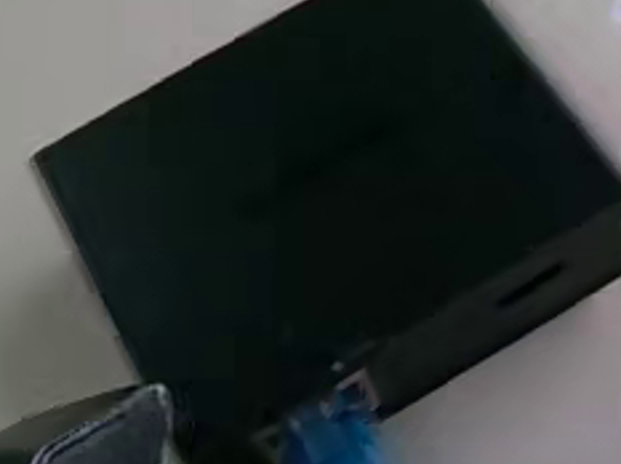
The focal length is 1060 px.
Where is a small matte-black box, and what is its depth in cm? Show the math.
Pixel: (361, 190)
Edges: (122, 338), (546, 86)
Apparent span = √((546 − 122)² + (338 − 86)²) = 493 px
Real span ≈ 5.6 cm
Distance from the camera = focal length × real span / apparent span = 1060 × 5.6 / 493 = 12.0 cm
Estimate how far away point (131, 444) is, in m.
0.090
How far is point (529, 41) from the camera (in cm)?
14.7
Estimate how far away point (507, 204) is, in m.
0.116
